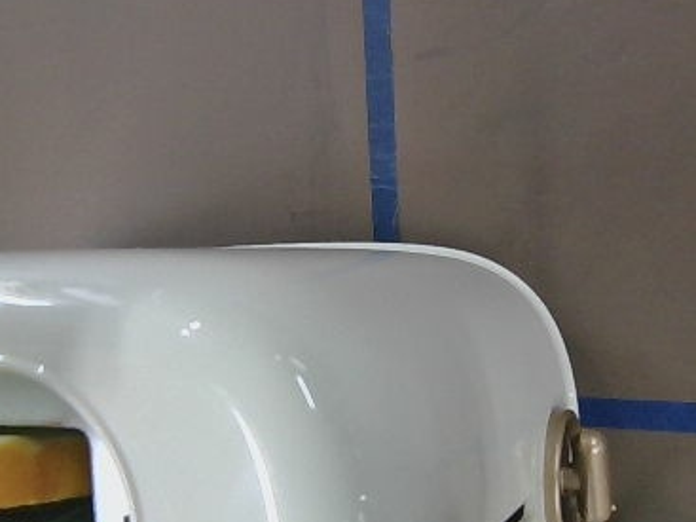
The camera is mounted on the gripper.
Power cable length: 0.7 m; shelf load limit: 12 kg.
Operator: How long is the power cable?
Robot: 0.7 m
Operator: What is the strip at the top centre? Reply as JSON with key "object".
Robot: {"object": "blue tape"}
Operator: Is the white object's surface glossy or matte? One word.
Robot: Glossy
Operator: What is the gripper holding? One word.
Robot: Nothing
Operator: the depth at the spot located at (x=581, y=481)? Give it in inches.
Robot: approximately 9.5 inches
